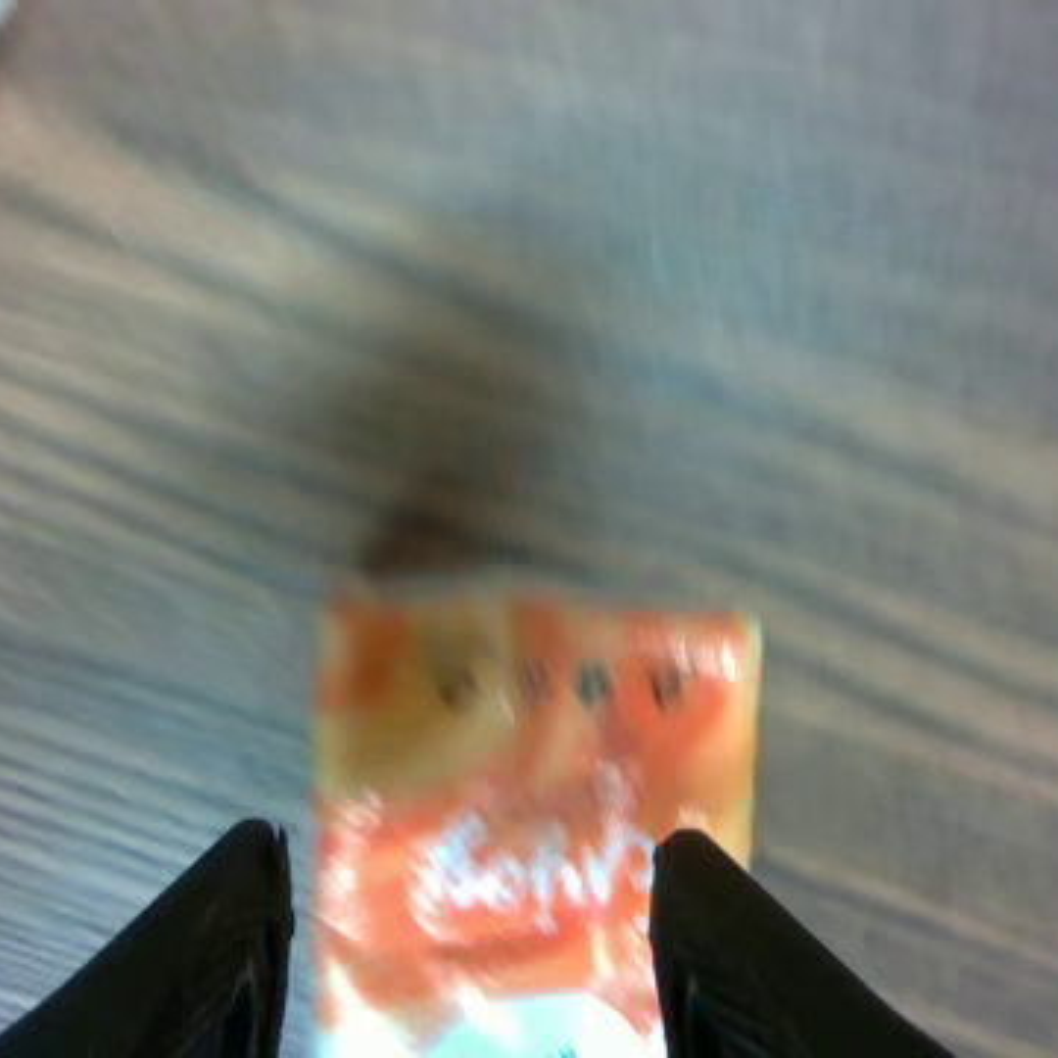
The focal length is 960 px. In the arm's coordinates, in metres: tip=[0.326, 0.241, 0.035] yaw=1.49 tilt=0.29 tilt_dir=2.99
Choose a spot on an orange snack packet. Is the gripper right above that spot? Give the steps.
Orange snack packet: at (536, 721)
Going straight down, the gripper lands at: (475, 809)
Offset right in the image ≈ 0.006 m
Offset up in the image ≈ 0.011 m
Image right, in the arm's axes = (cos(yaw), sin(yaw)) = (cos(1.49), sin(1.49)) = (0.081, 0.997)
Image up, in the arm's axes = (-sin(yaw), cos(yaw)) = (-0.997, 0.081)
Move = offset right · image right + offset up · image up = 0.006 · (0.081, 0.997) + 0.011 · (-0.997, 0.081) = (-0.010, 0.007) m
Target = tip + move = (0.326, 0.241) + (-0.010, 0.007) = (0.316, 0.248) m
Length of the move = √((-0.010)² + 0.007²) = 0.012 m
Lined up (within 0.02 m)? 0.012 < 0.02, so yes
